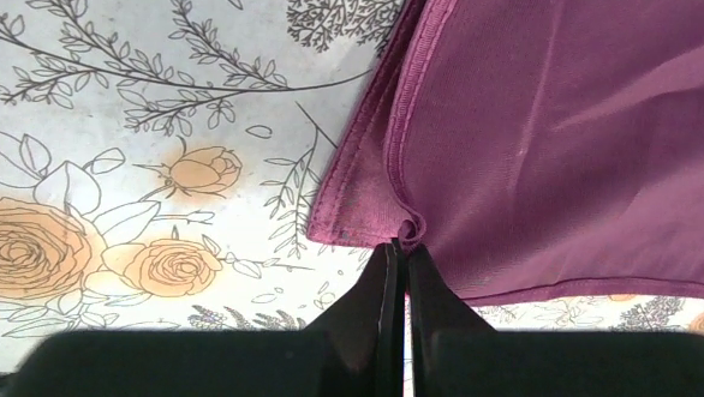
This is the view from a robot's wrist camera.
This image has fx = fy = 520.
Give the depth of the spot at (x=571, y=311) relative to the camera. I need it in centimetres.
=> ~25.3cm
what is distance of the spot at (x=388, y=186) to the camera
I need it in centimetres.
=> ~17.1cm
Give me the direct distance from the spot at (x=264, y=196) to the spot at (x=132, y=11). I need it in centimetres.
=> ~6.3cm
Between the spot at (x=388, y=186) and the spot at (x=406, y=221), what's the distance? I need it in centimetres.
=> ~1.7cm
What's the range from the camera to the spot at (x=406, y=221)? I need it in centimetres.
=> ~18.1cm
